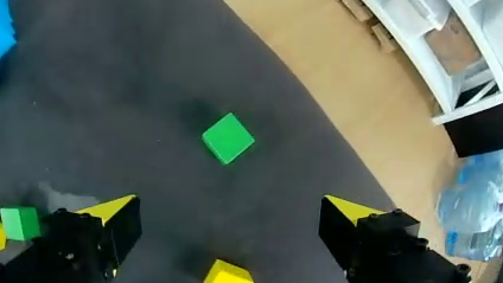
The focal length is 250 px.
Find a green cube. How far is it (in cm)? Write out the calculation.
Location: (227, 139)
Endpoints: (214, 123), (239, 153)
Span in pixels = √((239 - 214)² + (153 - 123)²) = 39 px
Real span ≈ 3.0 cm
Depth = focal length × real span / span in pixels = 250 × 3.0 / 39 = 19.2 cm
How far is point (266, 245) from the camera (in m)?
0.20
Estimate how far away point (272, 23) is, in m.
1.12
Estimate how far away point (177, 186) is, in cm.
20.5
